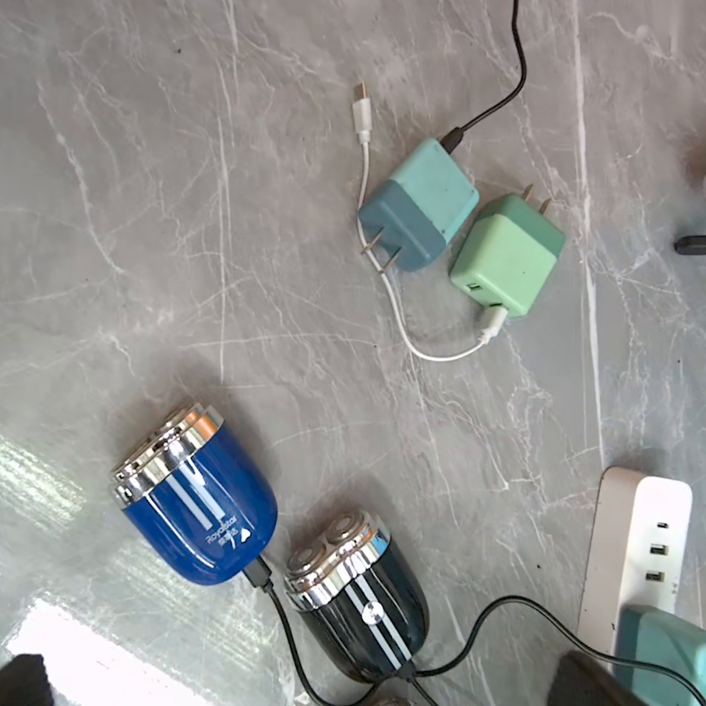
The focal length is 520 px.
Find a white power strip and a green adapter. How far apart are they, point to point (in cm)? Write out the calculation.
White power strip: at (640, 527), depth ~ 28.8 cm
Green adapter: at (510, 251), depth ~ 26.4 cm
Gap in the image plane ~ 15.9 cm
Depth gap = 28.8 - 26.4 = 2.4 cm
Distance = sqrt(gap in the image plane**2 + depth gap**2) = sqrt(15.9**2 + 2.4**2) = 16.1 cm
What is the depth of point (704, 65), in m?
0.32
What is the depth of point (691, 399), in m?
0.33
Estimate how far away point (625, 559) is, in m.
0.29
